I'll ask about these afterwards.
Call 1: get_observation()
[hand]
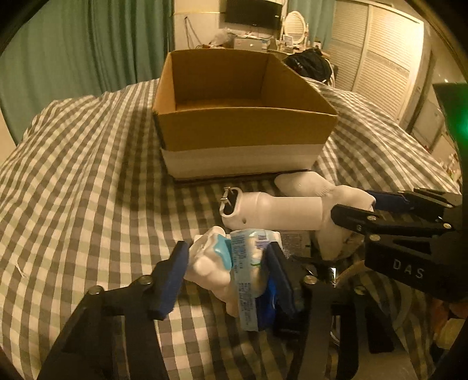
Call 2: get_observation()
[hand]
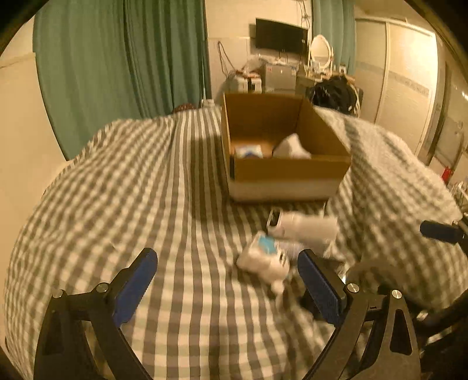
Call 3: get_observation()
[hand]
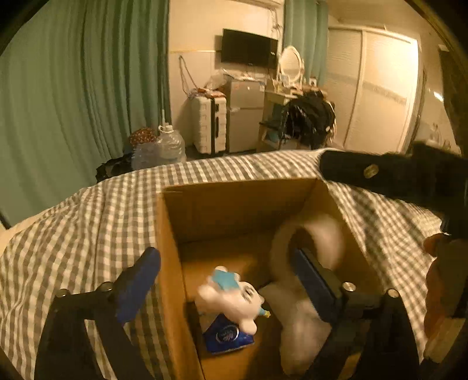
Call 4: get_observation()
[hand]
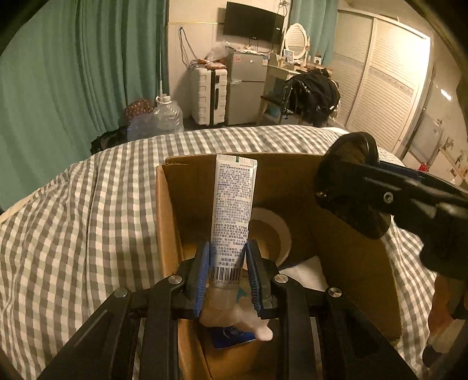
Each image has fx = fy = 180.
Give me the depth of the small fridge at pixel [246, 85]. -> 59.1 inches
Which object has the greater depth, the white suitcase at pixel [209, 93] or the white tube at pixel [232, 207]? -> the white suitcase
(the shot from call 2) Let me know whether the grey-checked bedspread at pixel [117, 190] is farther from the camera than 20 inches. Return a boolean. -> false
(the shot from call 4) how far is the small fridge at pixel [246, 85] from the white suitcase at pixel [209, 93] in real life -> 15.5 inches
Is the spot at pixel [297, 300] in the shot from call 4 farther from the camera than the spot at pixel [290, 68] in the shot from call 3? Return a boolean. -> false
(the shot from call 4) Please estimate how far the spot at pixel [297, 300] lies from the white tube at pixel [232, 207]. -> 3.0 inches
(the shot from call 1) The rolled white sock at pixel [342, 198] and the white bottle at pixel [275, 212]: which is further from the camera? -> the white bottle
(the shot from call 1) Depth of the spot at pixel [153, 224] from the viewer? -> 6.7 inches
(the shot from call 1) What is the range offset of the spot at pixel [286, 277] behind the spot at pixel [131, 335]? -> 1.4 inches
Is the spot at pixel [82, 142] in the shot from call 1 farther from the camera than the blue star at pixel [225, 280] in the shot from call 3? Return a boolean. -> true
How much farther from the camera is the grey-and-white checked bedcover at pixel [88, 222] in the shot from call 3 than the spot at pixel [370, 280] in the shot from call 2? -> 3.1 inches
